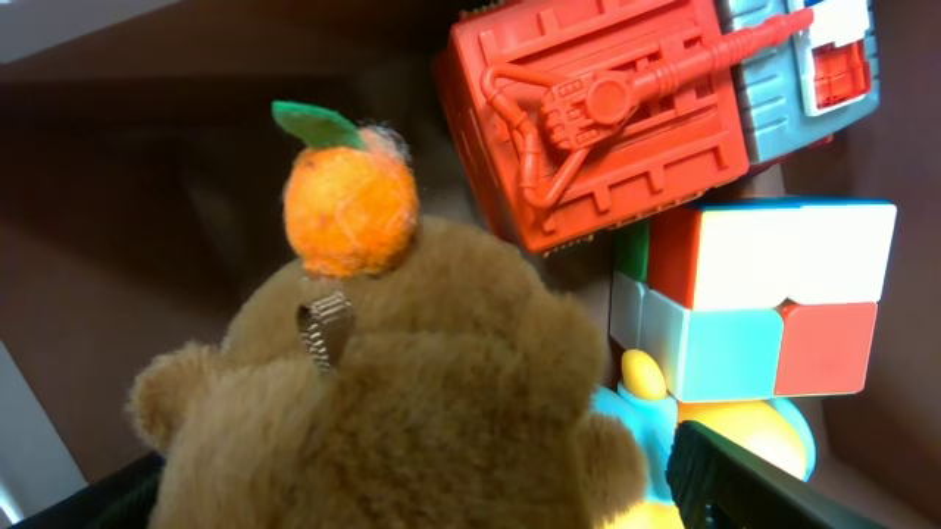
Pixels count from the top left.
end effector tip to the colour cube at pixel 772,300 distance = 8.5 cm
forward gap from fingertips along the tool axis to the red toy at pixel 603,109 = 2.4 cm
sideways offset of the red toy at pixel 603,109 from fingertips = right: 2.6 cm
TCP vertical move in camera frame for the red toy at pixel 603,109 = up
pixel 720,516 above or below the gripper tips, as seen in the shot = below
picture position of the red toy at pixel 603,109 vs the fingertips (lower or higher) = higher
